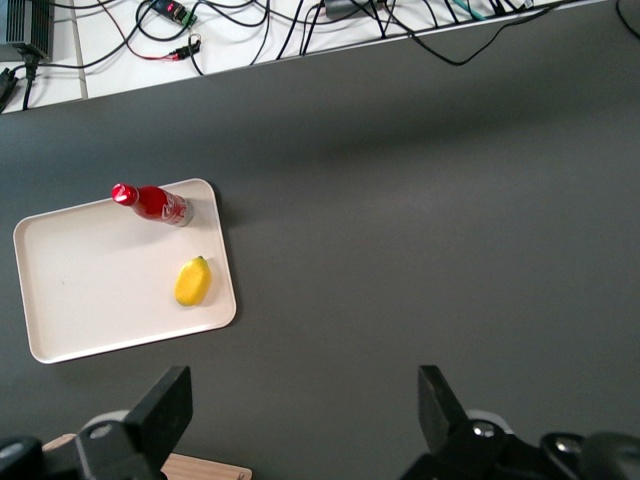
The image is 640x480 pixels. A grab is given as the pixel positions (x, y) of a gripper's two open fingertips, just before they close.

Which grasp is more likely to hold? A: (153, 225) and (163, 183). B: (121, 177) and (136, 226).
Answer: B

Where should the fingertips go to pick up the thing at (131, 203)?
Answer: [[129, 219], [141, 177]]

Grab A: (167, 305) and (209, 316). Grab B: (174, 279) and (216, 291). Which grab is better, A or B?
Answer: B

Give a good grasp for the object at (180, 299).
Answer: [[172, 277], [219, 293]]

